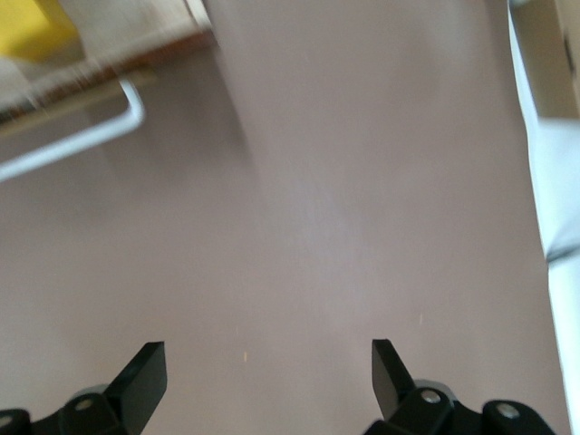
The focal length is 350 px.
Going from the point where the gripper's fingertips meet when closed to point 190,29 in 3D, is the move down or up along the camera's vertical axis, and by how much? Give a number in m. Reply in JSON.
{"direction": "up", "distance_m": 0.227}

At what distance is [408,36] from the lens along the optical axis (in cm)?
43.6

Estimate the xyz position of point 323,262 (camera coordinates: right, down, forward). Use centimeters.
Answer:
(4.5, 6.2, 50.4)

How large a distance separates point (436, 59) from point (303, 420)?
22.61 inches

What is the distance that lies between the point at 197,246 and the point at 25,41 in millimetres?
287

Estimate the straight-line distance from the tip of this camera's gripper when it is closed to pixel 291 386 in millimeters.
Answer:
440

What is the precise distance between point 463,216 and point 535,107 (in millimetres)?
173

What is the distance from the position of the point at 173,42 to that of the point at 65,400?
0.527 meters

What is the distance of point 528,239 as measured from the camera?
52.7cm

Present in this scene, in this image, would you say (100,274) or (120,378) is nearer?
(120,378)

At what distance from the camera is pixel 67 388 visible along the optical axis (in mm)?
513

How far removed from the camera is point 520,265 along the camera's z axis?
21.18 inches

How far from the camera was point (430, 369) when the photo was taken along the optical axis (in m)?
0.572

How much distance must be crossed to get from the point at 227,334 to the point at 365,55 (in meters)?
0.428

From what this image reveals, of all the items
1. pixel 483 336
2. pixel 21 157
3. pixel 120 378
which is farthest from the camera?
pixel 483 336

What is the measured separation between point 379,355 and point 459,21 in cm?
46.3

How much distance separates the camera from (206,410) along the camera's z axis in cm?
54.7

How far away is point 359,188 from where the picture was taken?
48.0cm

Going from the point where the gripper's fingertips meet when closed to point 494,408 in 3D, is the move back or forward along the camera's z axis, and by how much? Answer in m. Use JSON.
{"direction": "back", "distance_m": 0.067}

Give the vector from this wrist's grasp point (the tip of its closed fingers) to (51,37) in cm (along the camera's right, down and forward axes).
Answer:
(-17.5, -20.0, 10.4)

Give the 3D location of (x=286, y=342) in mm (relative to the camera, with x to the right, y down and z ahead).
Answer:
(-8, 187, 531)

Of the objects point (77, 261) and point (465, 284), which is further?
point (465, 284)

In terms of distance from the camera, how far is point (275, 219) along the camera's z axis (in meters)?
0.480

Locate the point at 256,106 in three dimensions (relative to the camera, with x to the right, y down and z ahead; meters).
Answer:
(-0.044, -0.141, 0.440)

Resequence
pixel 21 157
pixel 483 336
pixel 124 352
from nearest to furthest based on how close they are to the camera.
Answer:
pixel 21 157 → pixel 124 352 → pixel 483 336

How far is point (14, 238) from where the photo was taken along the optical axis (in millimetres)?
452

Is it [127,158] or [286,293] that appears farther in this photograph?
[286,293]
